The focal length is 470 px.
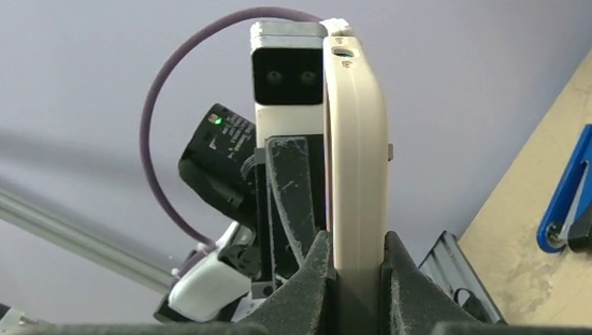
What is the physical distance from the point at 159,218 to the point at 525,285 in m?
0.555

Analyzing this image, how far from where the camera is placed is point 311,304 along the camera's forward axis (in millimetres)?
87

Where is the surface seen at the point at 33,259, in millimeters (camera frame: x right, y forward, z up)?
(-508, 983, -182)

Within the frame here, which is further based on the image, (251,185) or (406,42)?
(406,42)

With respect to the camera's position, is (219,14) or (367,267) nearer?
(367,267)

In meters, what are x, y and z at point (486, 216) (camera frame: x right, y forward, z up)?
(0.283, 0.661, -0.072)

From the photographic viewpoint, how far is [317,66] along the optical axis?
25.4cm

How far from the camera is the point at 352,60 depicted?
4.37 inches

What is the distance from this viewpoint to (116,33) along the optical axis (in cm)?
70.2

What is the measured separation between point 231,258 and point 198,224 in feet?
1.193

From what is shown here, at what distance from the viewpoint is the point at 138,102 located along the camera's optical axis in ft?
2.387

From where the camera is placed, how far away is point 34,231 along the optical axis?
768 millimetres

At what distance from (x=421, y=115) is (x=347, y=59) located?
613mm

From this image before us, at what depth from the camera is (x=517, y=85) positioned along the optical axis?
66.6cm

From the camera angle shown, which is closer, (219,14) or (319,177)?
(319,177)

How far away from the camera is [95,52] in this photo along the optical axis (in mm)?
713

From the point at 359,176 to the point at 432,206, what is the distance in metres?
0.668

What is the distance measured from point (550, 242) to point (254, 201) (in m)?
0.317

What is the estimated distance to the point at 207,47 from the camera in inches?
27.23

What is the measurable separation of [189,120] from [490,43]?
457 millimetres

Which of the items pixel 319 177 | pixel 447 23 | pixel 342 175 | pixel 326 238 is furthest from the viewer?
pixel 447 23

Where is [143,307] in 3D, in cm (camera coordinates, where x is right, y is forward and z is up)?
(-29.9, 96.5, -28.0)

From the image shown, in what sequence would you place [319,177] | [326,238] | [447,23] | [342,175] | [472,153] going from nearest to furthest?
[342,175]
[326,238]
[319,177]
[447,23]
[472,153]
